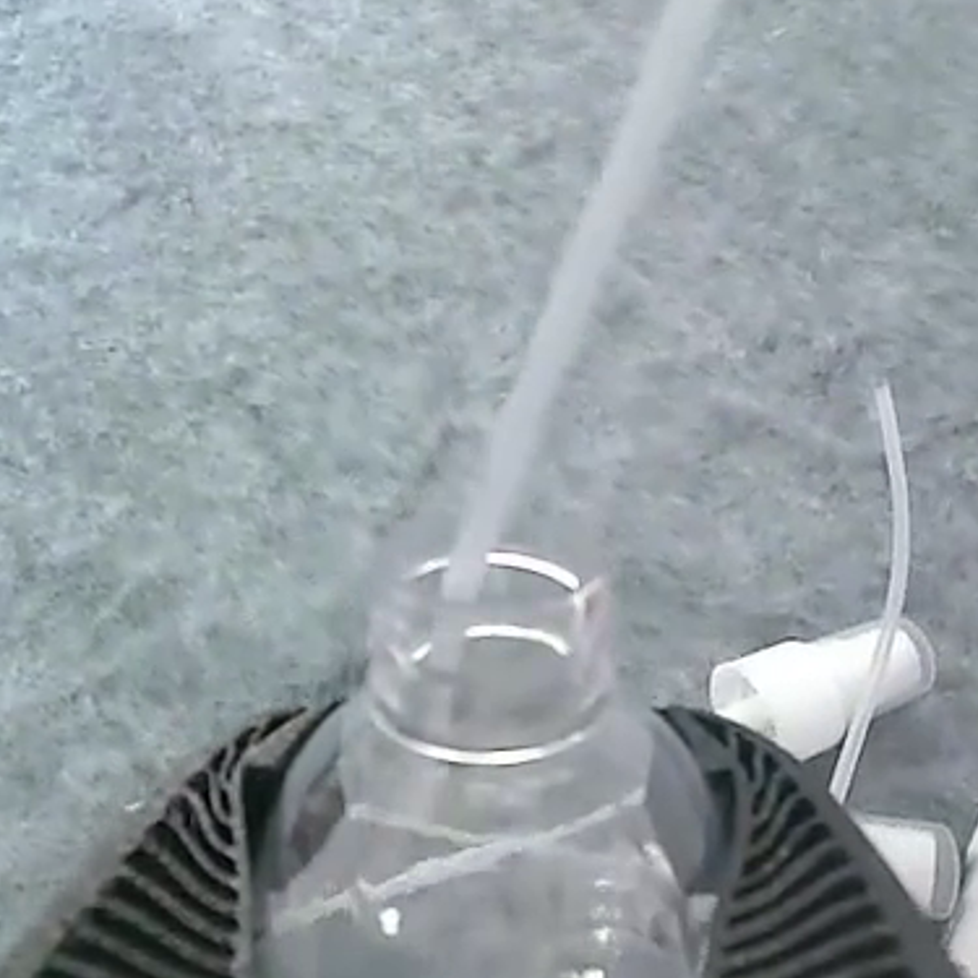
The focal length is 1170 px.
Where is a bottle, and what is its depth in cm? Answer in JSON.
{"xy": [475, 961], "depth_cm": 10.8}
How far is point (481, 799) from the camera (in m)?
0.113
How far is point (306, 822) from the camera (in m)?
0.112
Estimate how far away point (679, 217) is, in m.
0.329
